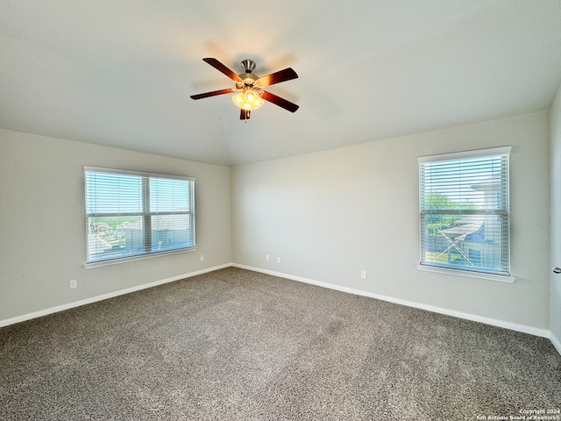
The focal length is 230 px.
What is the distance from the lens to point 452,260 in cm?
310

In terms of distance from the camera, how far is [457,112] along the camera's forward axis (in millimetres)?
2809

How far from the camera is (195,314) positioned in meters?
3.18

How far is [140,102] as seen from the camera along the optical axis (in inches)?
125

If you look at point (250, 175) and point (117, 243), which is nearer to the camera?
point (117, 243)

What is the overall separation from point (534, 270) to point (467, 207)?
929 millimetres

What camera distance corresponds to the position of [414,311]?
3.20 meters

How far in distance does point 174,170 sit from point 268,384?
407 cm

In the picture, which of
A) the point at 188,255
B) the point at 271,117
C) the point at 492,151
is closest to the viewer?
the point at 492,151

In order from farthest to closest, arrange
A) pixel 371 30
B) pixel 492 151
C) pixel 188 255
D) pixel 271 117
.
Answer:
pixel 188 255
pixel 271 117
pixel 492 151
pixel 371 30

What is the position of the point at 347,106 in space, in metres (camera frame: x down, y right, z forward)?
(-1.40, 0.90, 3.12)

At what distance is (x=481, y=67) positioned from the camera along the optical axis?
224cm

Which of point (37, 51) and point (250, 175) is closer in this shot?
point (37, 51)

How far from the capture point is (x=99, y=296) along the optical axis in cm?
368

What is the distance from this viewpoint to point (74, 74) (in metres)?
2.56

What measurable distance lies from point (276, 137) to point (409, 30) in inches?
97.9

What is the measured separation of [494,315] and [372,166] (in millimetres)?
2458

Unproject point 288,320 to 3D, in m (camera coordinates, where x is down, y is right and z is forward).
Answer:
(1.41, 0.11, 2.98)

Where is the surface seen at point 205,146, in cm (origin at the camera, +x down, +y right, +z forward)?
(-125, -147, 455)

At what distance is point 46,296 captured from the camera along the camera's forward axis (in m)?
3.21

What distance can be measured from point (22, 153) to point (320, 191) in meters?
4.33

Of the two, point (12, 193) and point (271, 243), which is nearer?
point (12, 193)

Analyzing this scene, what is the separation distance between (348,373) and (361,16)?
9.76 ft
